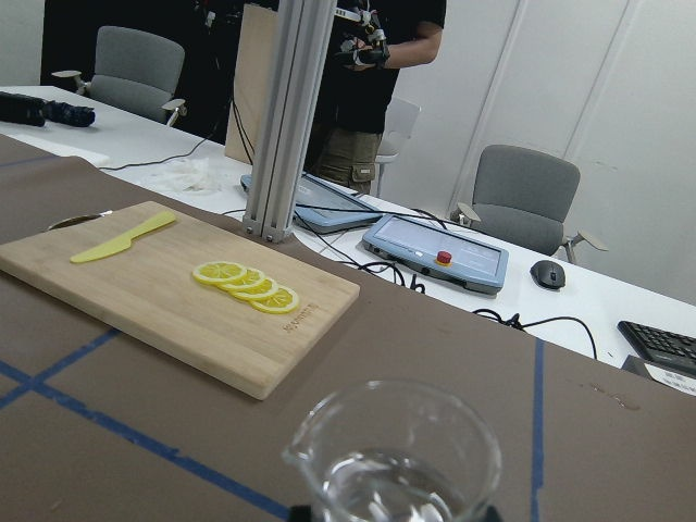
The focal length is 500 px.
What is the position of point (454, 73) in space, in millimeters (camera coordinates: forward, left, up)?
(2360, -491, 873)

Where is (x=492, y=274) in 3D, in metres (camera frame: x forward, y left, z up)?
(1.011, -0.287, -0.031)

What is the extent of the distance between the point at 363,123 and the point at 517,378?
1248mm

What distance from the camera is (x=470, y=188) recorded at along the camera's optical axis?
8.274 feet

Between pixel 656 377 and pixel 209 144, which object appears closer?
pixel 656 377

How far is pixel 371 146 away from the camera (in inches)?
67.62

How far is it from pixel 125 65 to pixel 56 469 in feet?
8.958

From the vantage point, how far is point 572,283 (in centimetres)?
116.1

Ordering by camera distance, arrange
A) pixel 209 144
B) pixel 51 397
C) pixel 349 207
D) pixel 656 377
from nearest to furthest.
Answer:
pixel 51 397, pixel 656 377, pixel 349 207, pixel 209 144

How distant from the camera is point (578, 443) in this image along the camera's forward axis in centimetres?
48.6

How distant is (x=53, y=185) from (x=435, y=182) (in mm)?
2058

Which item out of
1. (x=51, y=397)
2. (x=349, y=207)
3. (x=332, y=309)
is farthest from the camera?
(x=349, y=207)

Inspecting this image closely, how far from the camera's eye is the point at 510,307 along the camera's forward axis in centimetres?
96.3

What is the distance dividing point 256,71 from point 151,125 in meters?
0.420

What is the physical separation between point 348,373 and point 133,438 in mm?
203

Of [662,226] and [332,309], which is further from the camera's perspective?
[662,226]

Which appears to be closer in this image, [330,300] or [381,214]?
[330,300]

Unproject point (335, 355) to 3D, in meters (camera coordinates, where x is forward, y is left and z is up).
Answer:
(0.517, 0.014, -0.099)

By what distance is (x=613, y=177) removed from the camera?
231.5cm

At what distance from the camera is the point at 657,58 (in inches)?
82.87

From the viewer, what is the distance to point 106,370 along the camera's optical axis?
42.2cm

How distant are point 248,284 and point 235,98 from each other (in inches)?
37.41

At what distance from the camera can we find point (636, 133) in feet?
7.291
